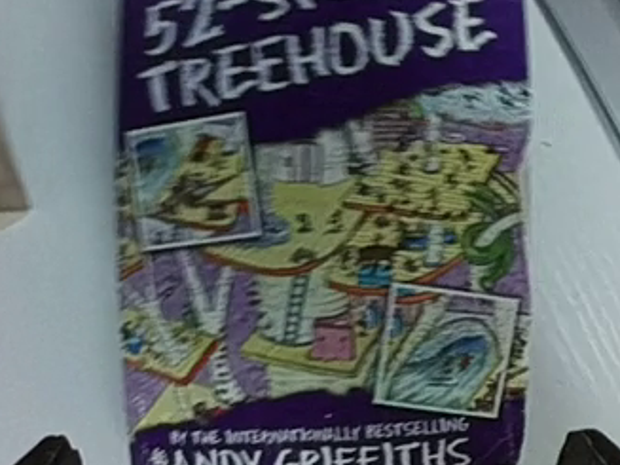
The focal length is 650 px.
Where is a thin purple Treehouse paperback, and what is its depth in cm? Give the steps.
Pixel: (325, 76)
Endpoints: (118, 223), (521, 227)
Size in the image = √((521 - 118)² + (227 - 223)²) = 403 px
Physical size ≈ 12.8 cm
Depth = focal length × physical size / size in the image = 650 × 12.8 / 403 = 20.6 cm
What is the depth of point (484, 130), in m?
0.19
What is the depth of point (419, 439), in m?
0.19
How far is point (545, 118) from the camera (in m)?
0.22
